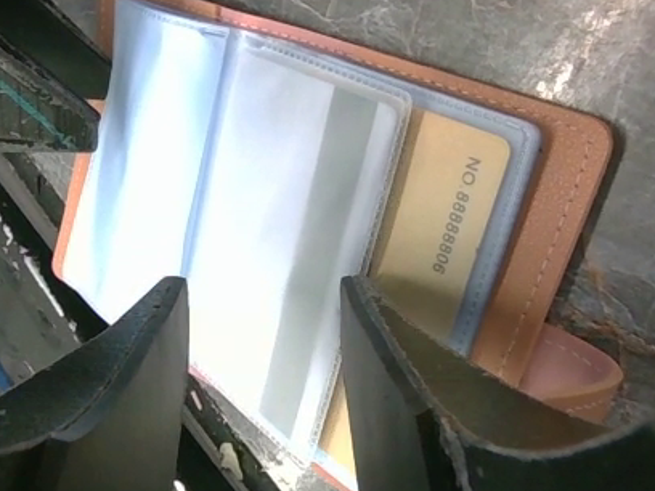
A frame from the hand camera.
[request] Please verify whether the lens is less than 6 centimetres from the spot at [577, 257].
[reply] Nope.
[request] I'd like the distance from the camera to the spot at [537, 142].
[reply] It's about 13.6 centimetres away.
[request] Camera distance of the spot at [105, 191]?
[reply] The camera is 20.8 centimetres from the spot at [105, 191].
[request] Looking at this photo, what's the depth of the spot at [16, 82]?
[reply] That's 17.1 centimetres.
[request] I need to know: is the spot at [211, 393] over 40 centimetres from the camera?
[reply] Nope.
